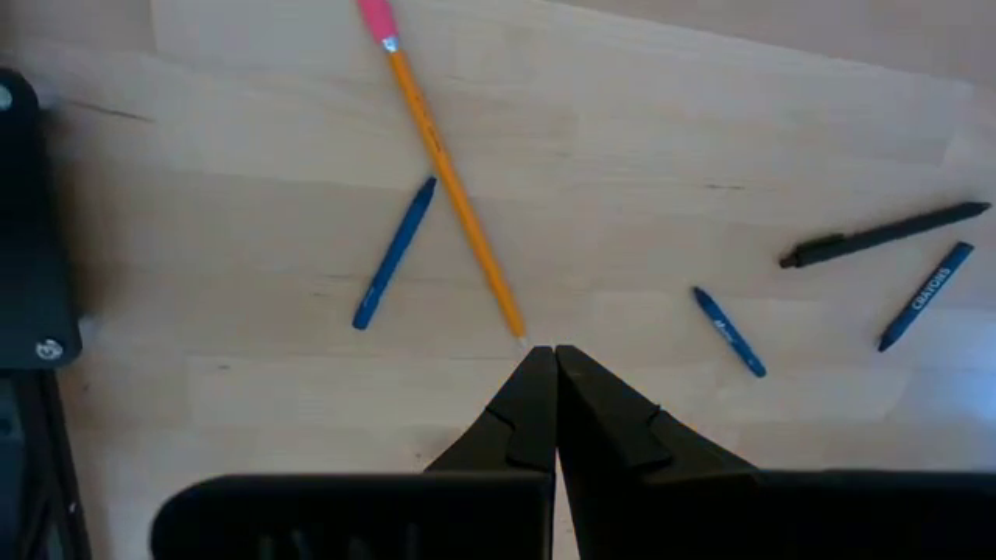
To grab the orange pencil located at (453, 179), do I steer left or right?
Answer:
left
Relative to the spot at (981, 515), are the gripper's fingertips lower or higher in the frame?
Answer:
higher
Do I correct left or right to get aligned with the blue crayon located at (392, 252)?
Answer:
left
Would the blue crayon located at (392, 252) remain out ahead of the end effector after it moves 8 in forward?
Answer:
no
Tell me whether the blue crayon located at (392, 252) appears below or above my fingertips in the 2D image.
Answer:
above
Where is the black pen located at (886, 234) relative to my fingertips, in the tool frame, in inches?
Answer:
9.1 in right, 0.9 in down and 8.3 in forward
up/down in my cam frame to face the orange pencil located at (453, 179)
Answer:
up
